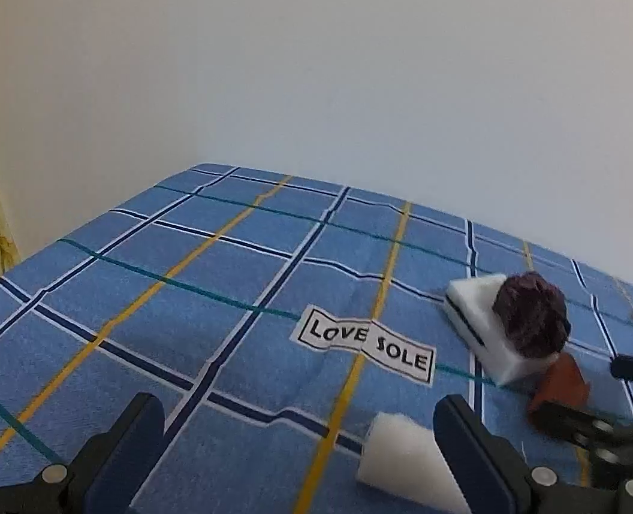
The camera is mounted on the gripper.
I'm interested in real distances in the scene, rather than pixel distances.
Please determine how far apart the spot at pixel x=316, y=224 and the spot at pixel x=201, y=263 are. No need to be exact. Approx. 13 cm
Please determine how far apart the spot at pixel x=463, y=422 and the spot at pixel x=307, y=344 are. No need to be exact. Approx. 14 cm
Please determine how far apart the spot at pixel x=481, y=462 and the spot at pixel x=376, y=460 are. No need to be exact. Approx. 7 cm
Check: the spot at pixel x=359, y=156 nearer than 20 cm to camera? No
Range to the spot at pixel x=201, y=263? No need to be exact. Approx. 29 cm
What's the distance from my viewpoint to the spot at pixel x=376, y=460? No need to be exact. Approx. 13 cm
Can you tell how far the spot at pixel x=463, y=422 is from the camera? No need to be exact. Approx. 9 cm
